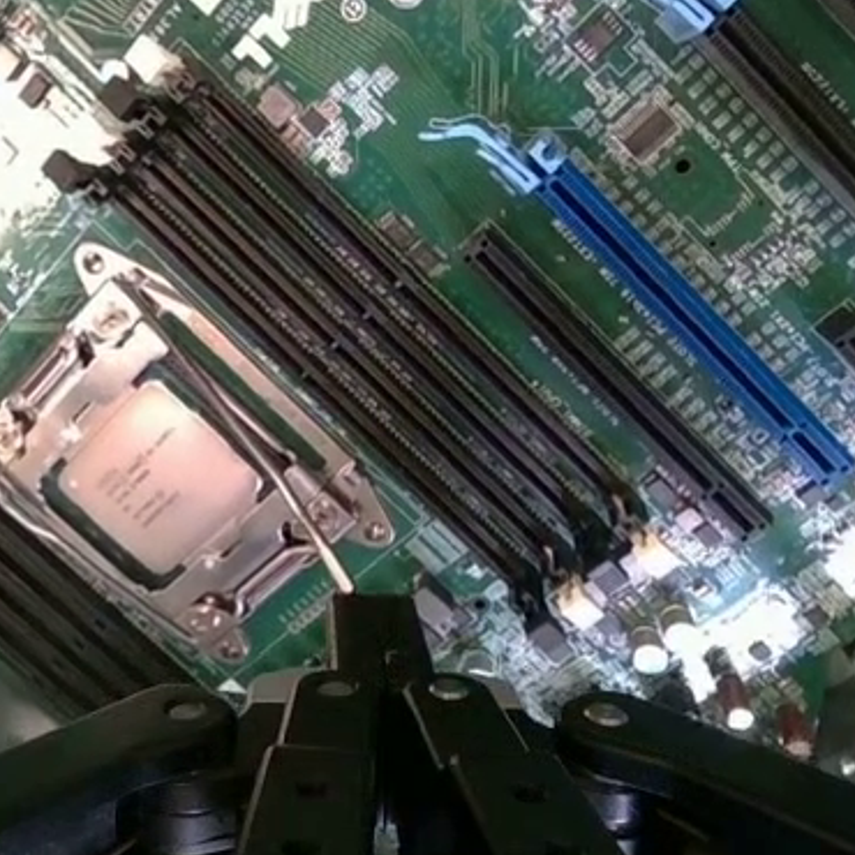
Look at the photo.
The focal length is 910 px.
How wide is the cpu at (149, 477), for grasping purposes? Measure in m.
Probably around 0.041 metres.
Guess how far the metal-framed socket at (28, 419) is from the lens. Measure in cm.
23.0 centimetres from the camera.
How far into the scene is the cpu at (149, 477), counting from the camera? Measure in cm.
22.3 centimetres, roughly.
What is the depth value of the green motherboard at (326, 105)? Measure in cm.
Roughly 19.3 centimetres from the viewpoint.
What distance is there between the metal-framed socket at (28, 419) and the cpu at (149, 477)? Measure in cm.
3.5 centimetres or so.
